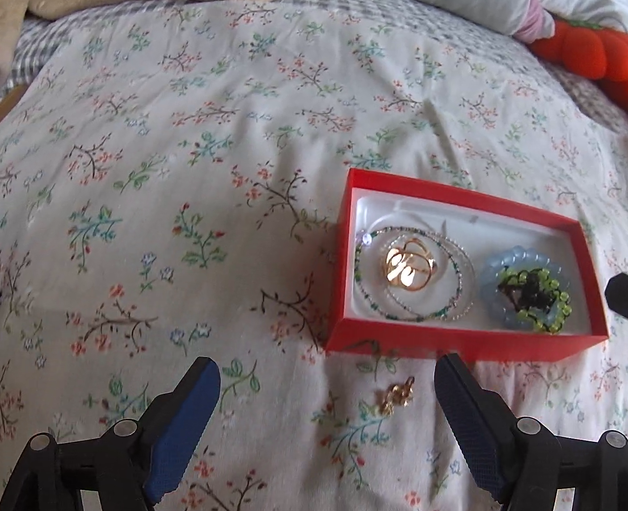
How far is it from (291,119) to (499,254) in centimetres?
21.6

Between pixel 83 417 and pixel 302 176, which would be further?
pixel 302 176

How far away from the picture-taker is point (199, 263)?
0.656 ft

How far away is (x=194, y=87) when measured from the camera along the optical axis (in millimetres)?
308

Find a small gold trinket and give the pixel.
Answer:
(396, 395)

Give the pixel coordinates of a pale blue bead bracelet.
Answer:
(494, 264)

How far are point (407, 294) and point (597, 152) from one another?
20.20 inches

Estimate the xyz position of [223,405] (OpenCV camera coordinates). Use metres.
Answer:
(-0.051, 0.081, 0.161)

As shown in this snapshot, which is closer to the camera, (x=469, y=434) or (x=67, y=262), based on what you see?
(x=469, y=434)

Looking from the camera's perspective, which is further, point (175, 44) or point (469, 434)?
point (175, 44)

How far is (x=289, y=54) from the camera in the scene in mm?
342

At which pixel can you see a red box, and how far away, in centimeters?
(462,343), 15.7 centimeters

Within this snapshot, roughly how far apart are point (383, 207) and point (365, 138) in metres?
0.122

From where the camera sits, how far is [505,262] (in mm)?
183

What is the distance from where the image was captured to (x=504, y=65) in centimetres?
37.8

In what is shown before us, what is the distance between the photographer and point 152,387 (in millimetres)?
157

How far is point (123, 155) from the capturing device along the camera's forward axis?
0.775 feet

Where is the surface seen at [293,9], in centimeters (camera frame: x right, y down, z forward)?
(-3.1, -32.2, 33.8)

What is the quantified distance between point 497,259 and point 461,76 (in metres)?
0.311

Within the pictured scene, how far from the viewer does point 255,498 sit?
13.6 centimetres
